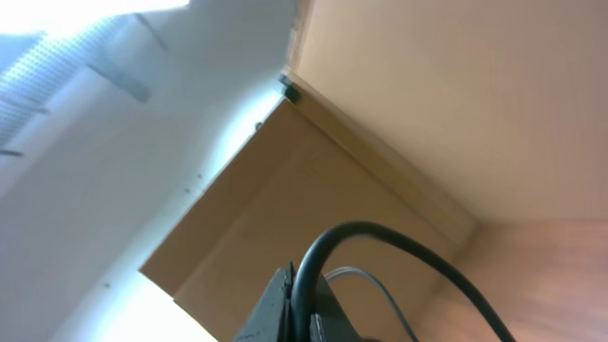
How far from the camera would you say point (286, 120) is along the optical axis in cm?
100.1

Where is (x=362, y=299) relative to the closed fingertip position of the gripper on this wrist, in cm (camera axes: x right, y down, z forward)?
(18.4, 35.1, 82.1)

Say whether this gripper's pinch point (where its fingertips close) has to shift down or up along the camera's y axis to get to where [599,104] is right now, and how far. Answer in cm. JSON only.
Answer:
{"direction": "up", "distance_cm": 13.0}

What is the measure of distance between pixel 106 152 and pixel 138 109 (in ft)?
1.289

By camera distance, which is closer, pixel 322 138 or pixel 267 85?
pixel 322 138

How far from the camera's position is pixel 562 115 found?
0.486 m

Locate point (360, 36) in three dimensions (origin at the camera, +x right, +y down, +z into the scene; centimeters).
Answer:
(12.7, -28.5, 65.3)

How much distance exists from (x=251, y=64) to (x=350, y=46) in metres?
1.869

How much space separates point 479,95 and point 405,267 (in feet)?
1.867

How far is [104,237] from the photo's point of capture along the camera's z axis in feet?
7.292

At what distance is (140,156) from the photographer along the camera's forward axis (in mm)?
2300

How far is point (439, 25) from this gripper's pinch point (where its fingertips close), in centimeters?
54.6

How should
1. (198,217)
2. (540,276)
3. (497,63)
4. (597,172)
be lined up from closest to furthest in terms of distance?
1. (497,63)
2. (597,172)
3. (540,276)
4. (198,217)

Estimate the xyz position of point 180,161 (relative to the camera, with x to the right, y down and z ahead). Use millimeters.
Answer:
(-904, -72, 2320)

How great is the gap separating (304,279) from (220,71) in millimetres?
2533

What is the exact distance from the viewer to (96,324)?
215.6 cm

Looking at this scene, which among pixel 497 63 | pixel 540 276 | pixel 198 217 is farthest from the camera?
pixel 198 217

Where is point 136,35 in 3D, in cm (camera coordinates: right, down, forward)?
(-120.6, -98.9, 223.7)

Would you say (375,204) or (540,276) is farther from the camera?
(375,204)

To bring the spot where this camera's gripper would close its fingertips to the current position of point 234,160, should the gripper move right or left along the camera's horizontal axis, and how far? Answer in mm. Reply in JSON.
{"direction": "left", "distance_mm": 211}

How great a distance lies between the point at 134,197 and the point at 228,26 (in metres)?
1.503

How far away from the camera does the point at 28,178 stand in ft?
7.289

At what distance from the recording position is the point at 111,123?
7.564 feet

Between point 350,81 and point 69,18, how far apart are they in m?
1.579

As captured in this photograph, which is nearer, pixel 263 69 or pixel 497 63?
pixel 497 63

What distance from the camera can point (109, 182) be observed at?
226.4cm

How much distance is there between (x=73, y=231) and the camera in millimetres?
2210
